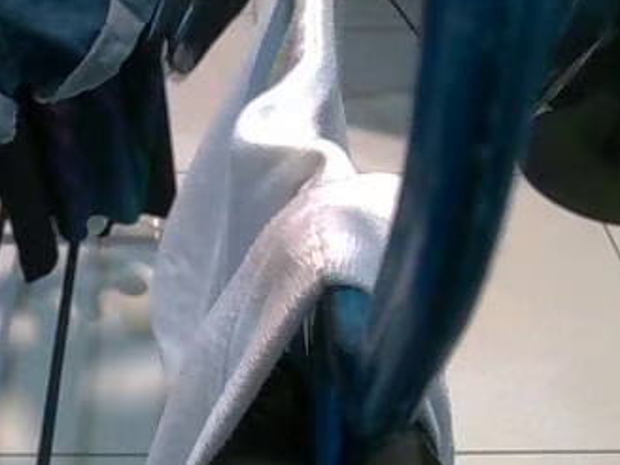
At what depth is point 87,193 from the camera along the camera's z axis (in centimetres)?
96.1

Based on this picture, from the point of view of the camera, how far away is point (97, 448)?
93.3 cm

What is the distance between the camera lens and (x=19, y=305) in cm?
108.8

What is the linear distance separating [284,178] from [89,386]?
94.4 cm

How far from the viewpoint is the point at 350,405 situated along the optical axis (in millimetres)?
72

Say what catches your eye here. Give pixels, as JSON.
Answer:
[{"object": "blue hanger", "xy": [456, 127]}]

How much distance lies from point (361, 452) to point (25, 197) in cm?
91.6

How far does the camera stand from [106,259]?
1.192 m

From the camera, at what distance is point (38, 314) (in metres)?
1.083

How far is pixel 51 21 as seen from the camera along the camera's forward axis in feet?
1.598

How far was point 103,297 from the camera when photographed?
113.0cm

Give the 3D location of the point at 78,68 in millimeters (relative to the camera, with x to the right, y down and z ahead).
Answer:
(-157, -111, 515)

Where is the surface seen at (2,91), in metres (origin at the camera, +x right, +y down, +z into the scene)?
(-0.208, -0.096, 0.508)
